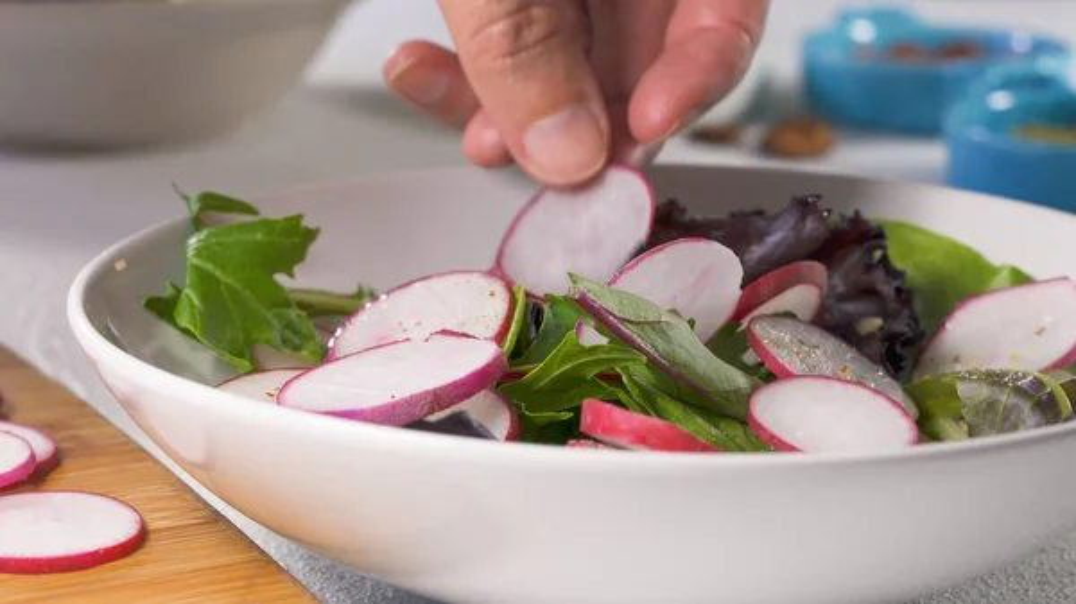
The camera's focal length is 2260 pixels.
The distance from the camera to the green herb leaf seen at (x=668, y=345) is 46.9 cm.
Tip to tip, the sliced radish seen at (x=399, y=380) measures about 4.6 cm.
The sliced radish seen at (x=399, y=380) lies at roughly 45.1 cm from the camera.
